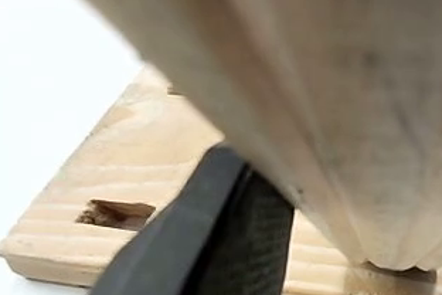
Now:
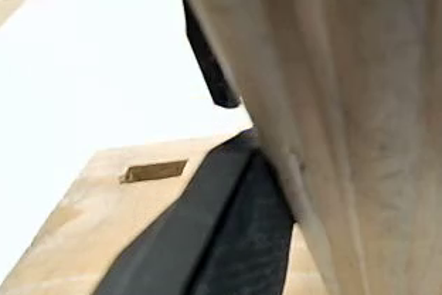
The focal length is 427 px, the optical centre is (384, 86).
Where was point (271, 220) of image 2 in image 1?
on the gripper
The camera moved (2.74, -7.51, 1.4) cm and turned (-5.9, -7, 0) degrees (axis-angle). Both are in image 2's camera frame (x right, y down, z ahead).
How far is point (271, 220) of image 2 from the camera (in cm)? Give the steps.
In image 1: it moves with the camera, so can't triangulate
Estimated depth ≈ 7.8 cm
